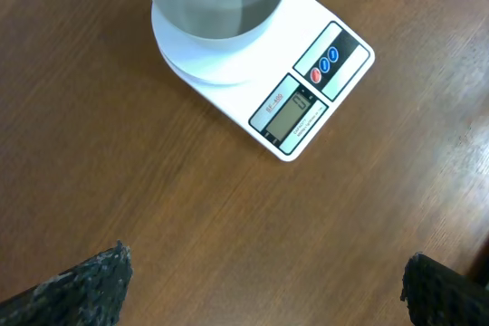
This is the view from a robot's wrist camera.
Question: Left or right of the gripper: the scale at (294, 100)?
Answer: Right

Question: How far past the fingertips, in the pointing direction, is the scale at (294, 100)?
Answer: 9.1 inches

